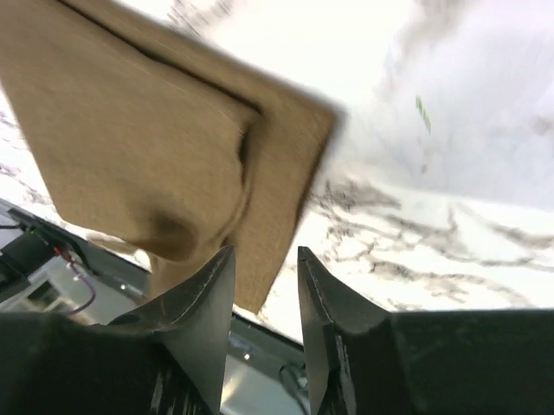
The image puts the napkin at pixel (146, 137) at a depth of 23.1 cm.
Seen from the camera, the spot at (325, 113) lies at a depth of 14.8 cm.
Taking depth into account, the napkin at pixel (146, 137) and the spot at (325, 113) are 13.8 cm apart.
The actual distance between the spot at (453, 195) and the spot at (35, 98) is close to 29.8 cm.
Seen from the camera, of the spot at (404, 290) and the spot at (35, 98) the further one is the spot at (35, 98).
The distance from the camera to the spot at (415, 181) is 15.3 cm.
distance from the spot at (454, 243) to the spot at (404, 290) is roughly 5.4 cm
